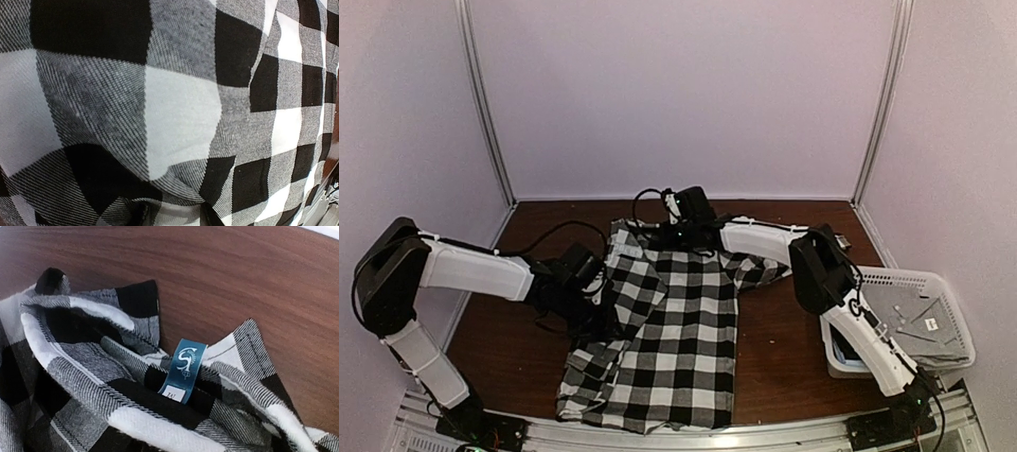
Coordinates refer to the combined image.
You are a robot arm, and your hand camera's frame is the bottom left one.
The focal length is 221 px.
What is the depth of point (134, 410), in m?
0.078
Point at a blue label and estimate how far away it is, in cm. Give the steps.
Location: (184, 368)
Edges: (170, 364), (197, 375)
Span in pixels = sqrt((197 - 170)**2 + (375 - 364)**2) = 29 px
True span ~ 1.6 cm
Distance = focal length * true span / span in pixels = 221 * 1.6 / 29 = 12.2 cm
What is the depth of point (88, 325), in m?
0.130
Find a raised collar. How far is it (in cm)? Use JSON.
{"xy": [141, 406], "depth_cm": 8.1}
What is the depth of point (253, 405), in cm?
8.8
